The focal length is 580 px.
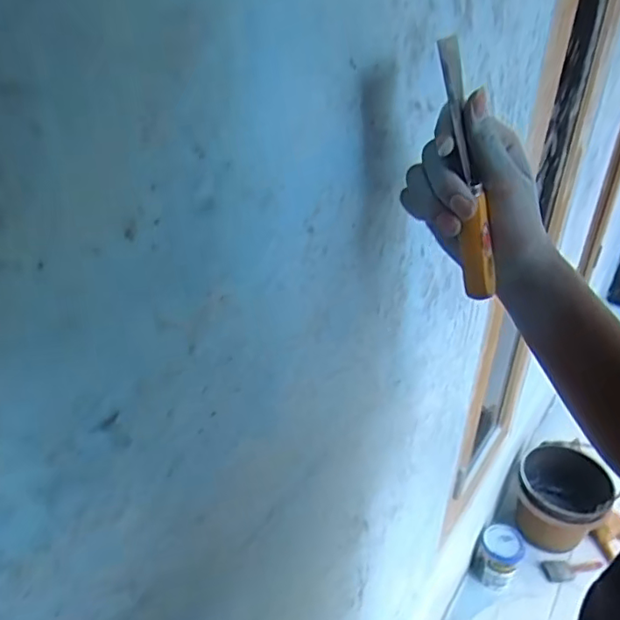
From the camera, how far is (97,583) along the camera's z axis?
1.003 feet

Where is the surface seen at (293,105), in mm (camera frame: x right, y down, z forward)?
(-9, -111, 315)

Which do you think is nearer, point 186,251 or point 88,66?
point 88,66

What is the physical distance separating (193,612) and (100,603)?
0.109m

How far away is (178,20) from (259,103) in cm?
6.7

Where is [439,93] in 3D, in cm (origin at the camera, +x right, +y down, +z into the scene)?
(10.1, -17.0, 45.5)

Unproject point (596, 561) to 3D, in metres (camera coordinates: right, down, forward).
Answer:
(0.887, 0.778, 1.796)

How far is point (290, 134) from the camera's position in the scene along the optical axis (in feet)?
1.042

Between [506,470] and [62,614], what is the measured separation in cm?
176.4

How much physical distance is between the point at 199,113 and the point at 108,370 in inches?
4.84

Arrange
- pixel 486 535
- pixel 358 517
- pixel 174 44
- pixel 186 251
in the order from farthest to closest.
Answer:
pixel 486 535 → pixel 358 517 → pixel 186 251 → pixel 174 44

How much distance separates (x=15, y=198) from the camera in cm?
20.0

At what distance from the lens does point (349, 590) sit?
0.715 m

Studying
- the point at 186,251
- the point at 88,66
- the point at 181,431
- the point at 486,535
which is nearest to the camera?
the point at 88,66

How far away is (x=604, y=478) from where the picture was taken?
185.8 centimetres

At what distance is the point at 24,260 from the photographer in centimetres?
21.0

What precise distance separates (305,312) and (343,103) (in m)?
0.136

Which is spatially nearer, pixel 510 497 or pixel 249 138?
pixel 249 138

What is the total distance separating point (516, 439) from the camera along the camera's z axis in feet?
6.154

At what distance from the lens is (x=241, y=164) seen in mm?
293

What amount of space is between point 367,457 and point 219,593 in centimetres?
22.1

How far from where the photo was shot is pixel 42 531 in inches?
10.24
